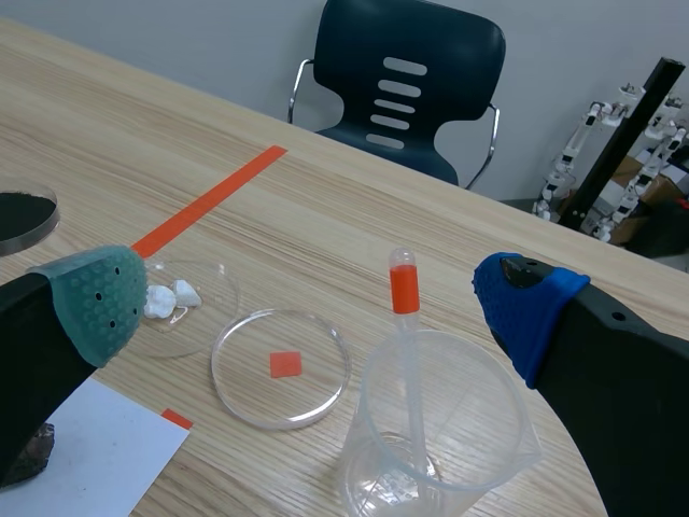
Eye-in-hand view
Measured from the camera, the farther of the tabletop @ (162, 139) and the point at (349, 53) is the point at (349, 53).
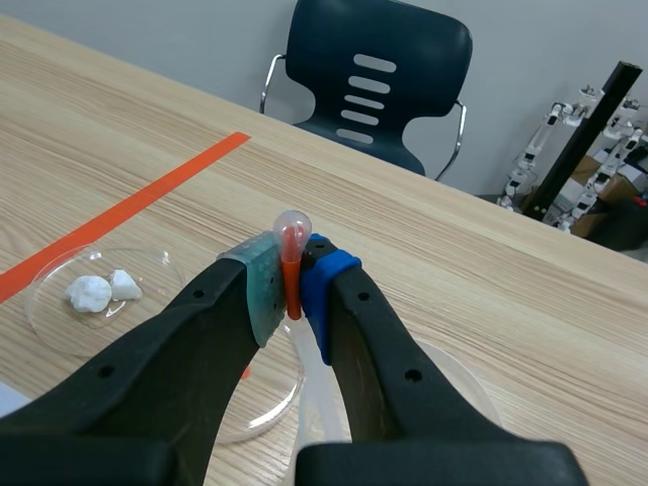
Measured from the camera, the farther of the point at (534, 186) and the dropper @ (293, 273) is the point at (534, 186).
